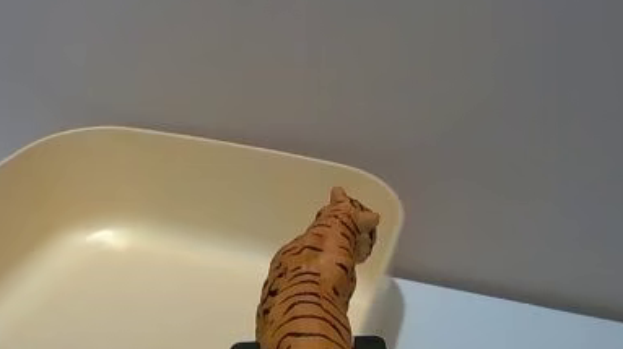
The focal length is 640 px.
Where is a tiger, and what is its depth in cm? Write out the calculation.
Location: (311, 325)
Edges: (255, 336), (354, 346)
Size in the image = √((354 − 255)² + (346 − 336)²) = 100 px
True size ≈ 2.6 cm
Depth = focal length × true size / size in the image = 640 × 2.6 / 100 = 16.6 cm
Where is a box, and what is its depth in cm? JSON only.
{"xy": [150, 146], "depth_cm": 41.6}
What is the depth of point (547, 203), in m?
0.374
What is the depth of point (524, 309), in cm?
40.1
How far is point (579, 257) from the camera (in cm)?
38.6
